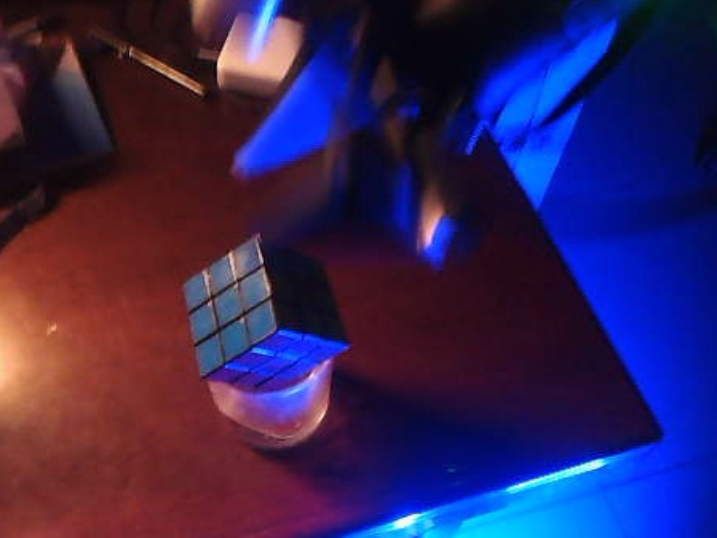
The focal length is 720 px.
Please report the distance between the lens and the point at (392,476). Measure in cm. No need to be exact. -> 46 centimeters
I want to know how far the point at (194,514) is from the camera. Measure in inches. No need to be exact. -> 17 inches
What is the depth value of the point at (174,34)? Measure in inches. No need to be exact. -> 27 inches
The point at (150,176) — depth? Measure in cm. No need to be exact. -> 59 centimeters
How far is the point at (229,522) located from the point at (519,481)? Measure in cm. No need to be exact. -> 19 centimeters
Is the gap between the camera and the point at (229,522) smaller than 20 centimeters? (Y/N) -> N
